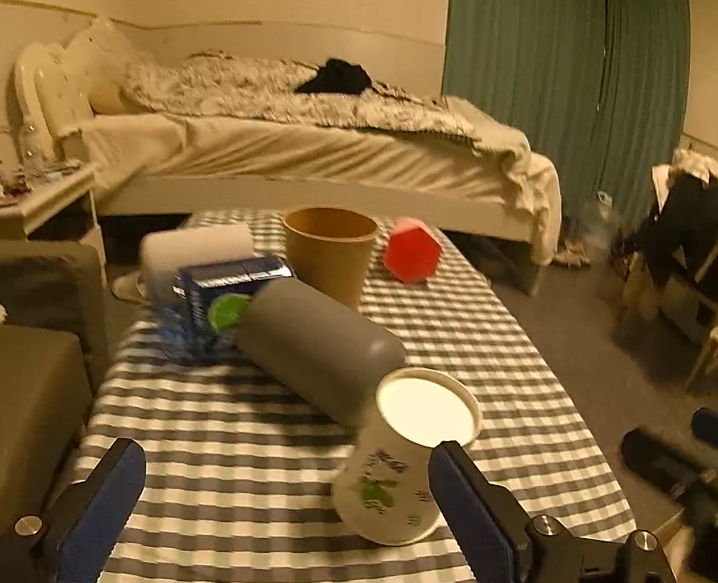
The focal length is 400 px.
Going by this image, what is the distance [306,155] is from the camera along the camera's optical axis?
1.280 m

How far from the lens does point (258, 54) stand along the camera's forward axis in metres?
2.311

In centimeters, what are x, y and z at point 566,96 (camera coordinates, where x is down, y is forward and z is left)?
(-168.4, 276.0, -183.8)

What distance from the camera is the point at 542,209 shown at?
4.839ft

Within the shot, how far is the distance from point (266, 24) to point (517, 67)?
1.902 m

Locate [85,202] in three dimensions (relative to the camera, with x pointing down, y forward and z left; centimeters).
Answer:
(-32.8, 106.7, 88.8)

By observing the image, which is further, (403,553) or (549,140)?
(549,140)

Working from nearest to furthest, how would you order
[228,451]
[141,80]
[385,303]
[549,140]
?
[228,451] → [385,303] → [141,80] → [549,140]

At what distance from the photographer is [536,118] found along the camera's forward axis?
111.71 inches

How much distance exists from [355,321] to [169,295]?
132mm

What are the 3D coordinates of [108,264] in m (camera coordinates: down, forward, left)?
(-0.134, 1.351, 0.983)

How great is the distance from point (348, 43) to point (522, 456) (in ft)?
9.216

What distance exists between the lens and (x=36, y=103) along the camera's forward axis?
92.9 cm

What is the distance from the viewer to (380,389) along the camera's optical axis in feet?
0.607

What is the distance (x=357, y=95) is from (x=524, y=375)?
178.3 cm

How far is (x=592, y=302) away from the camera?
181.5 centimetres

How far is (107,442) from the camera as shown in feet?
0.660

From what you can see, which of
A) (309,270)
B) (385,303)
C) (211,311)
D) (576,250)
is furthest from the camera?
(576,250)

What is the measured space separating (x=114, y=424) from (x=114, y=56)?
2.109m

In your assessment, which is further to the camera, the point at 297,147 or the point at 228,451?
the point at 297,147

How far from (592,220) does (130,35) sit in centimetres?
319.5

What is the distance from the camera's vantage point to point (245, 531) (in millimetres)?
177

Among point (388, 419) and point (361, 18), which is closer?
point (388, 419)
